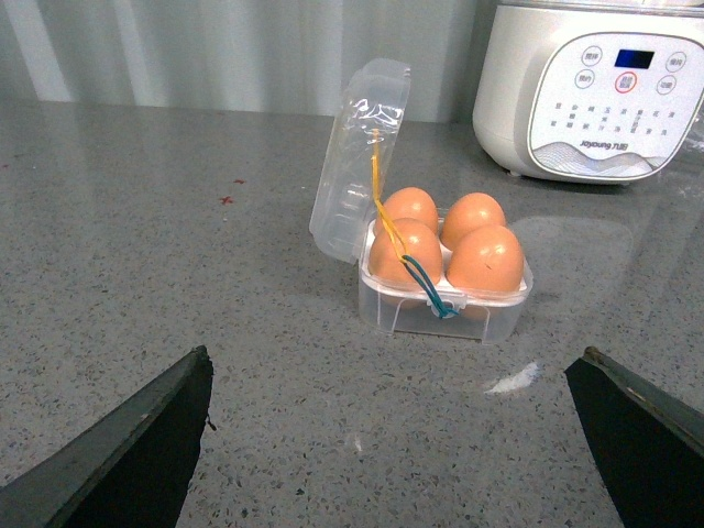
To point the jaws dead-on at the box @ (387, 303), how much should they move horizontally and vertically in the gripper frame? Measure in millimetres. 12 right, 70 down
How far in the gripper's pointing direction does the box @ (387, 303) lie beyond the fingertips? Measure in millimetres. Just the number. 128
